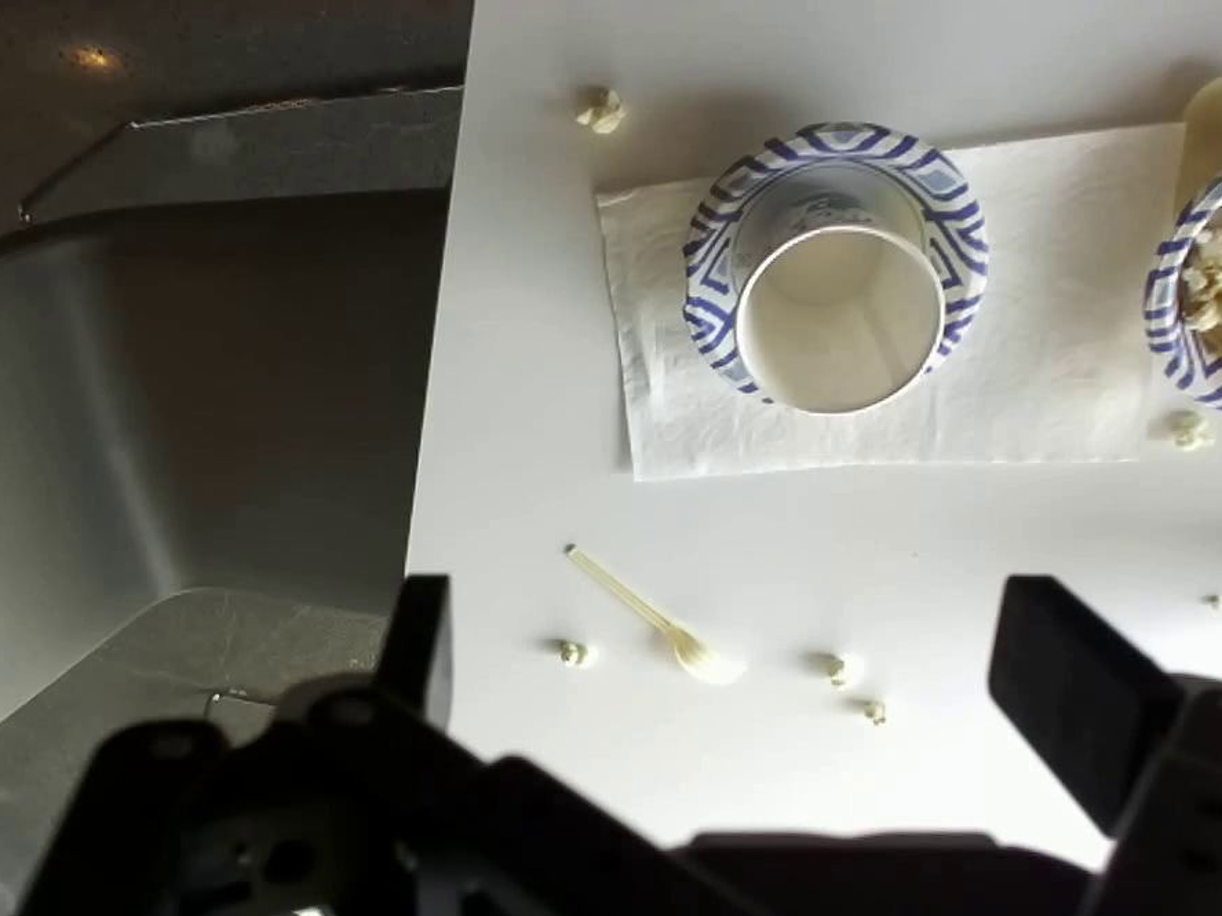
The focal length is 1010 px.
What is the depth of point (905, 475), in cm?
59.9
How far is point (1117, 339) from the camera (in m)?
0.526
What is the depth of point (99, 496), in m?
1.009
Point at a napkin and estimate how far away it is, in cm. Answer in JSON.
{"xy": [1033, 397], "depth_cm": 55.4}
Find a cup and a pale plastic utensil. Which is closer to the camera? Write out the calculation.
Cup: at (843, 291), depth ≈ 53.7 cm
Pale plastic utensil: at (708, 665), depth ≈ 69.2 cm
Comparison: 53.7 < 69.2
Closer to the camera: cup
